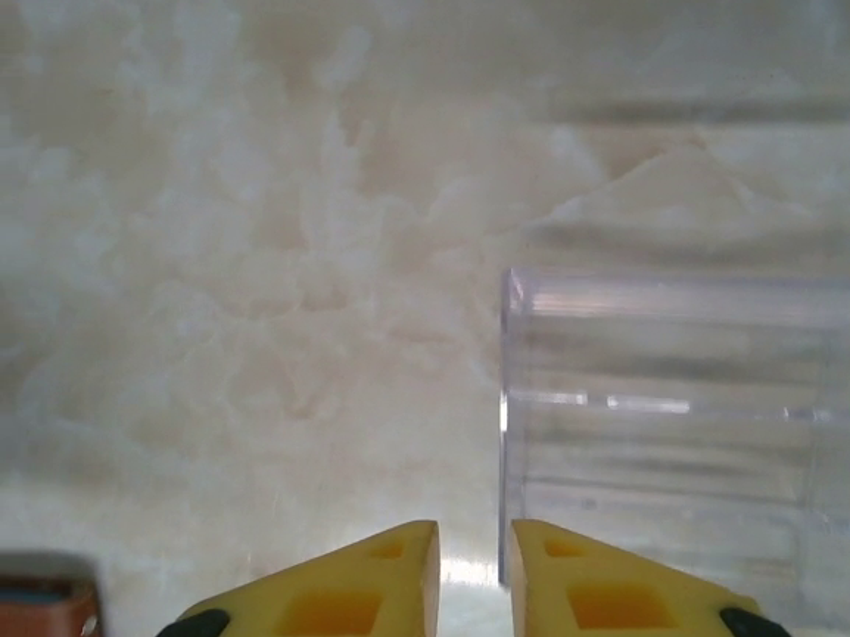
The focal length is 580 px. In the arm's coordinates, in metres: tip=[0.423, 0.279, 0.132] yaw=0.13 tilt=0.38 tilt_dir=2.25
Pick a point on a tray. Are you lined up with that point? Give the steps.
Tray: at (707, 440)
Going straight down, the gripper lands at: (540, 383)
Offset right in the image ≈ 0.060 m
Offset up in the image ≈ -0.019 m
Image right, in the arm's axes = (cos(yaw), sin(yaw)) = (cos(0.13), sin(0.13)) = (0.992, 0.130)
Image up, in the arm's axes = (-sin(yaw), cos(yaw)) = (-0.130, 0.992)
Move = offset right * image right + offset up * image up = 0.060 * (0.992, 0.130) + (-0.019) * (-0.130, 0.992) = (0.062, -0.011) m
Goal = tip + move = (0.423, 0.279) + (0.062, -0.011) = (0.485, 0.268) m
Length of the move = sqrt(0.062^2 + (-0.011)^2) = 0.063 m
Lined up (within 0.02 m)? 0.063 >= 0.02, so no
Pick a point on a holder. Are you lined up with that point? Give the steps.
Holder: at (46, 631)
Going straight down, the gripper lands at: (540, 383)
Offset right in the image ≈ -0.207 m
Offset up in the image ≈ -0.113 m
Image right, in the arm's axes = (cos(yaw), sin(yaw)) = (cos(0.13), sin(0.13)) = (0.992, 0.130)
Image up, in the arm's axes = (-sin(yaw), cos(yaw)) = (-0.130, 0.992)
Move = offset right * image right + offset up * image up = -0.207 * (0.992, 0.130) + (-0.113) * (-0.130, 0.992) = (-0.191, -0.139) m
Goal = tip + move = (0.423, 0.279) + (-0.191, -0.139) = (0.232, 0.140) m
Length of the move = sqrt((-0.191)^2 + (-0.139)^2) = 0.236 m
Lined up (within 0.02 m)? 0.236 >= 0.02, so no
